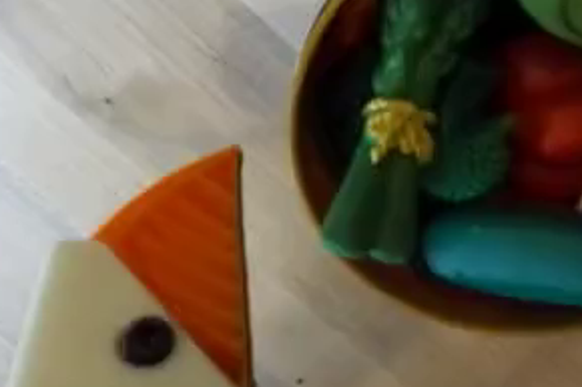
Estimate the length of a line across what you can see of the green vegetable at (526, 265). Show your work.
True size ≈ 2.9 cm
Edges: (522, 299), (535, 212)
Size in pixels = √((535 - 522)² + (299 - 212)²) = 88 px
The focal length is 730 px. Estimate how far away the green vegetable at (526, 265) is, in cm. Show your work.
Depth = focal length · true size / size in pixels = 730 · 2.9 / 88 = 24.1 cm
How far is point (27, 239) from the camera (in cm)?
37.1
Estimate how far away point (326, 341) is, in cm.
36.1
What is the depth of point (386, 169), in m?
0.234
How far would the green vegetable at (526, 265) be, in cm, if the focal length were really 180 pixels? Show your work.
Depth = focal length · true size / size in pixels = 180 · 2.9 / 88 = 5.9 cm
